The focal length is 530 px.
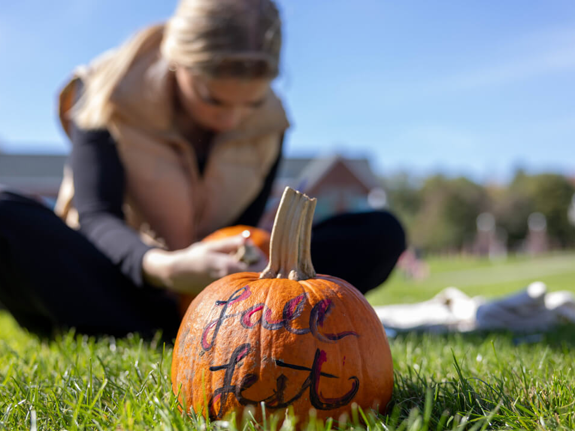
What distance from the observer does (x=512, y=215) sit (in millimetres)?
59110

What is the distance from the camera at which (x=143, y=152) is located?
2.84m

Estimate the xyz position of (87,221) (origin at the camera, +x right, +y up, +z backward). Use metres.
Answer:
(-0.99, -0.03, -2.64)

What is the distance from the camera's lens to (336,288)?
1.33 meters

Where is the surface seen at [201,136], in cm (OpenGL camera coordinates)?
(-51, 47, -317)

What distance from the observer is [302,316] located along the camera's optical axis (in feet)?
4.01

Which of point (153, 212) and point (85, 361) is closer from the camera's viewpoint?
point (85, 361)

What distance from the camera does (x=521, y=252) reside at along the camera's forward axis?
57.7m

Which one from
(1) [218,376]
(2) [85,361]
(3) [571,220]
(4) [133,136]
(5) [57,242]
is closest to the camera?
(1) [218,376]

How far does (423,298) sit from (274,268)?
536 cm

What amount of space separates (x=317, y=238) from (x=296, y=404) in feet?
4.97

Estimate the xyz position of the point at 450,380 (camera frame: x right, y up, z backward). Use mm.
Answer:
(458, -465, -1503)

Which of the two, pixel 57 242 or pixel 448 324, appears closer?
pixel 57 242

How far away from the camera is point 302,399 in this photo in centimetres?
117

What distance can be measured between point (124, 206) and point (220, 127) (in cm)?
69

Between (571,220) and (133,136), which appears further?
(571,220)

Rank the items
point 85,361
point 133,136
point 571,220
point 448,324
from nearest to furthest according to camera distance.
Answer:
point 85,361 < point 133,136 < point 448,324 < point 571,220

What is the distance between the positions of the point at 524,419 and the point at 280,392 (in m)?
0.56

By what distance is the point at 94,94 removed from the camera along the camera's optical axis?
2913mm

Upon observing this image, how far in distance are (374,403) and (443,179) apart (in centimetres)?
7201

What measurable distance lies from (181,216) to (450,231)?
184ft

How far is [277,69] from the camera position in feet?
8.68

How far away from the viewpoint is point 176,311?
2641 mm
